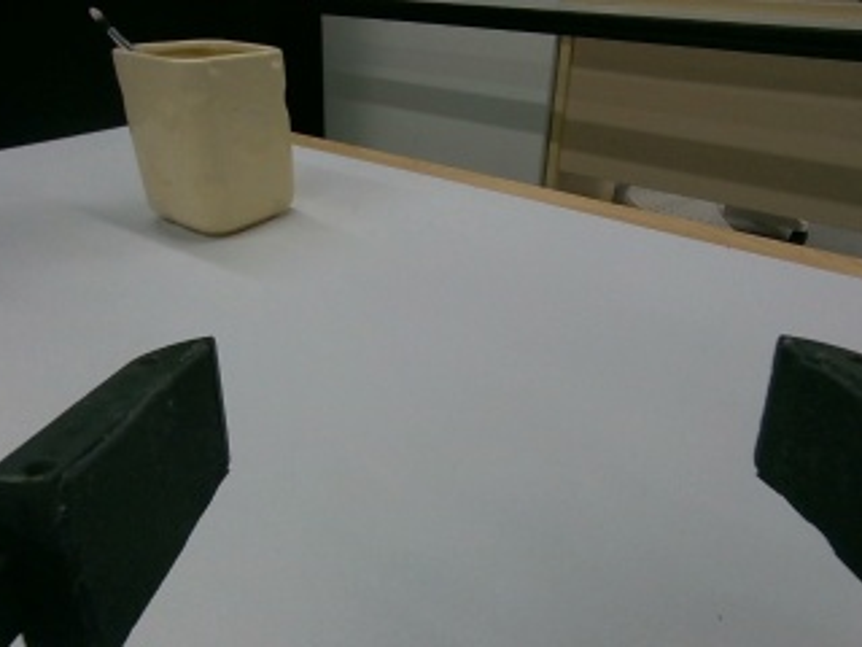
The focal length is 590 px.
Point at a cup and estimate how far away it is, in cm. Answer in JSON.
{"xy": [208, 128], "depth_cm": 34.4}
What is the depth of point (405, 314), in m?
0.307
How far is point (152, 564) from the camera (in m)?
0.073
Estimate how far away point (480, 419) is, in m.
0.236
